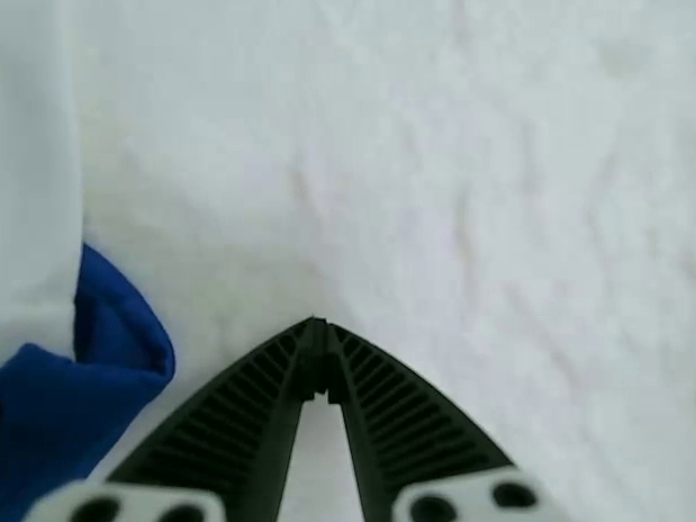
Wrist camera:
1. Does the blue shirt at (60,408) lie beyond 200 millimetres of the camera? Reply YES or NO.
NO.
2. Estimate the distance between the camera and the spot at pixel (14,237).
Approximately 109 millimetres.
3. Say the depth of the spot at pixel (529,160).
Approximately 117 millimetres.
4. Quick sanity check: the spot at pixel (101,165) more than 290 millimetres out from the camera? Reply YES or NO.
NO.
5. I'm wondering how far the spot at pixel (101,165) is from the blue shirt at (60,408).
Approximately 55 millimetres.
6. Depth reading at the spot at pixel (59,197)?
Approximately 113 millimetres.
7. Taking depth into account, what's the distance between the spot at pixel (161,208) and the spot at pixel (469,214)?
Approximately 73 millimetres.
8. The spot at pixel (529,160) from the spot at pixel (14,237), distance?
Approximately 115 millimetres.
